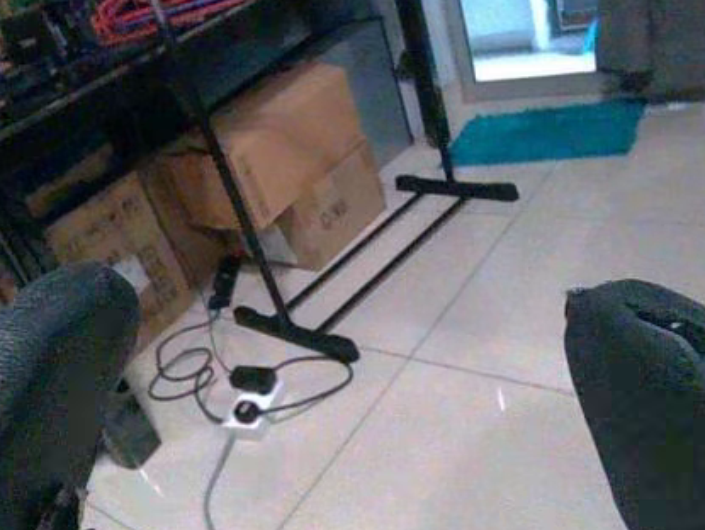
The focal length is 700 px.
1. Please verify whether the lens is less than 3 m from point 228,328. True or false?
True
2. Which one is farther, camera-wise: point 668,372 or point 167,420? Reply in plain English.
Point 167,420 is further.
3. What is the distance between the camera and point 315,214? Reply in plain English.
Approximately 1.6 m.
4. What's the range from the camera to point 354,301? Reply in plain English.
1.5 m, roughly.
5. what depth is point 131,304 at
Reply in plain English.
Estimated at 0.1 m.
